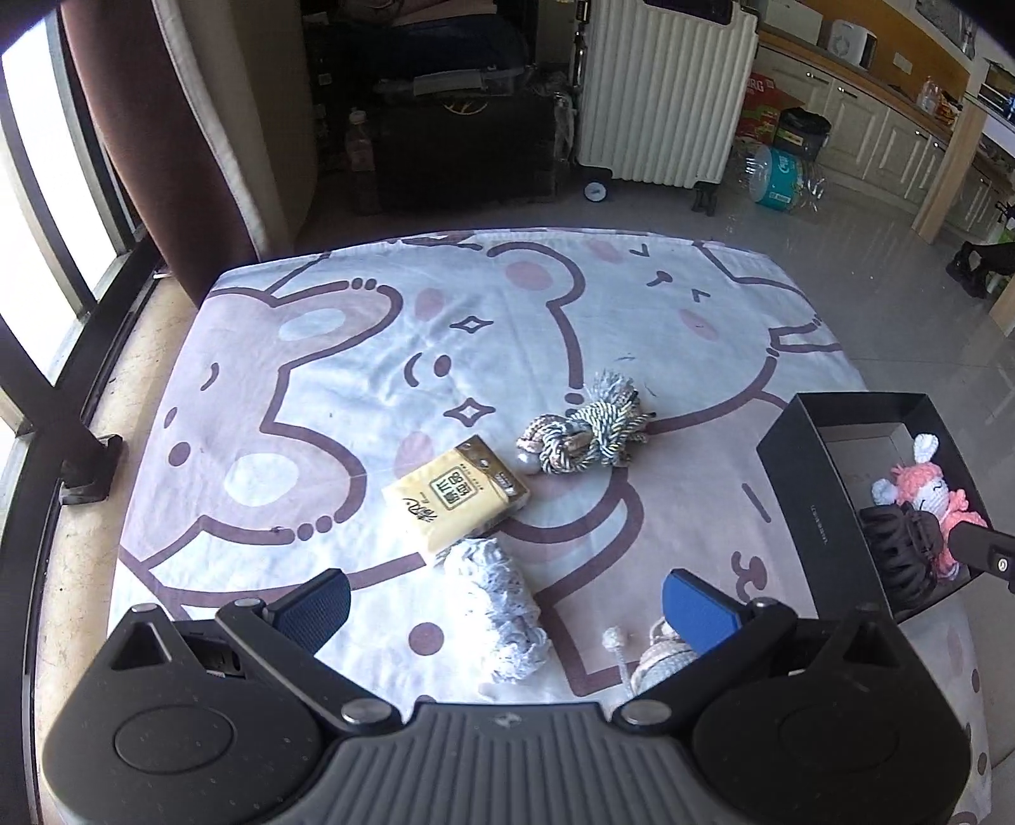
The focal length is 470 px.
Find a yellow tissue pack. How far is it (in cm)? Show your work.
Location: (456, 497)
Opposite edges: (403, 528), (506, 467)
Size in the image = √((506 - 403)² + (528 - 467)²) = 120 px
Actual size ≈ 7.4 cm
Depth = focal length × actual size / size in the image = 470 × 7.4 / 120 = 29.0 cm
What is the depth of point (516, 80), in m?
0.69
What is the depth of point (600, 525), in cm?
30.6
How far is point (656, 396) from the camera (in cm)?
36.9
